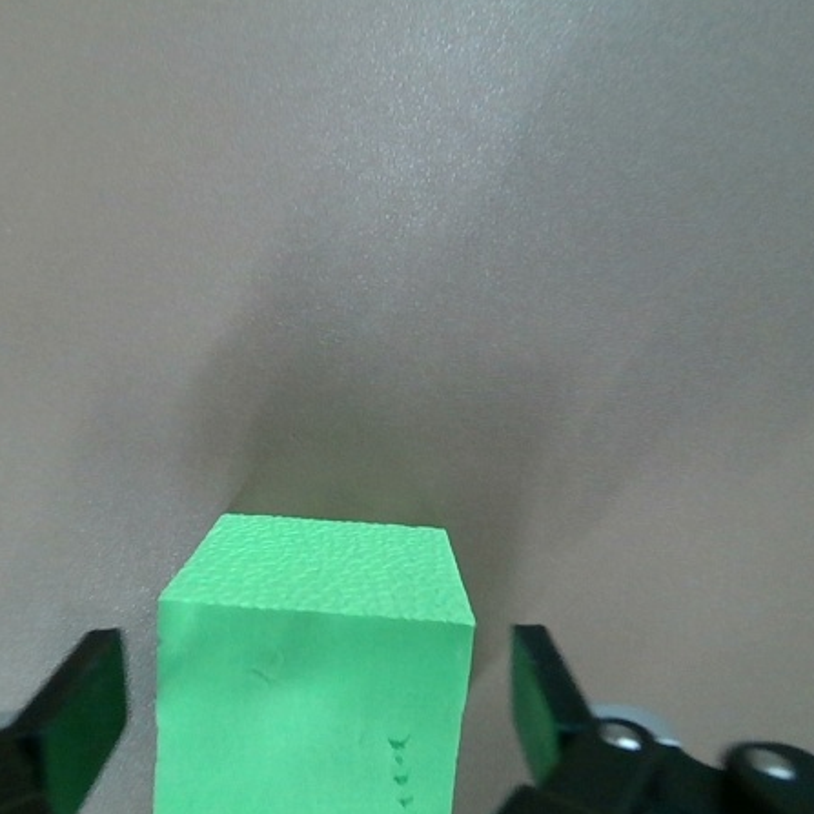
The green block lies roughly 3.4 cm from the fingertips.
